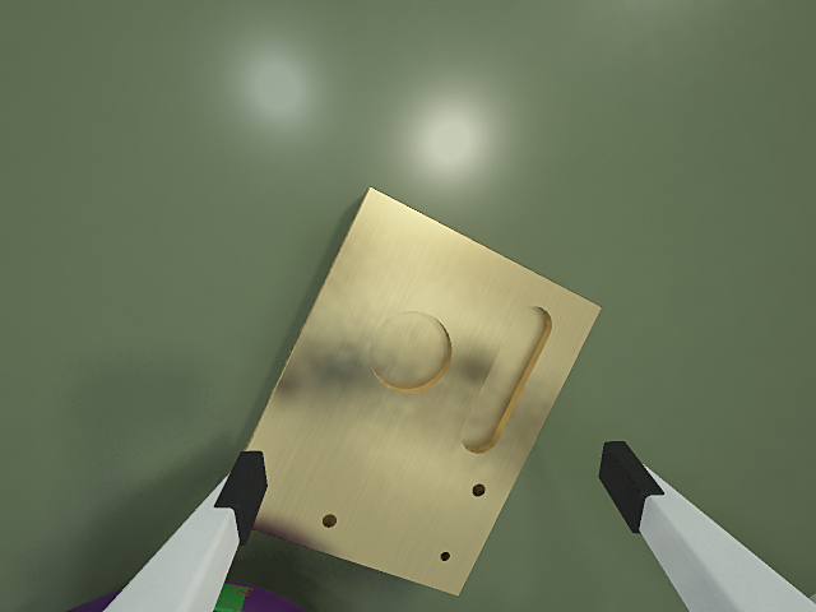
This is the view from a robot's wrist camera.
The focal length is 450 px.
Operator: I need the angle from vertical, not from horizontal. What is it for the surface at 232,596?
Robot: About 13°.
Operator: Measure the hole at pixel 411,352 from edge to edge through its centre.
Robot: About 3 cm.
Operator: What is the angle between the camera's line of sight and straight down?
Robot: About 12°.
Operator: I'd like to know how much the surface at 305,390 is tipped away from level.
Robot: About 0°.
